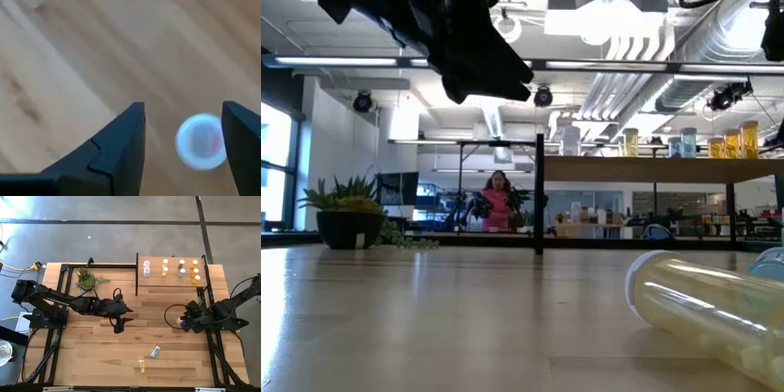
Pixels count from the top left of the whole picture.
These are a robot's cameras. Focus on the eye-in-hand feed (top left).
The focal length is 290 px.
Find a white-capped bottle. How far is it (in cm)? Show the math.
Position in the image: (200, 140)
Opposite edges: (195, 114), (203, 170)
Size in pixels = √((203 - 195)² + (170 - 114)²) = 57 px
Physical size ≈ 3.2 cm
Distance = focal length × physical size / size in pixels = 290 × 3.2 / 57 = 16.3 cm
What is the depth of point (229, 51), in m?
0.244
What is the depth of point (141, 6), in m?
0.263
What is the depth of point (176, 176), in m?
0.224
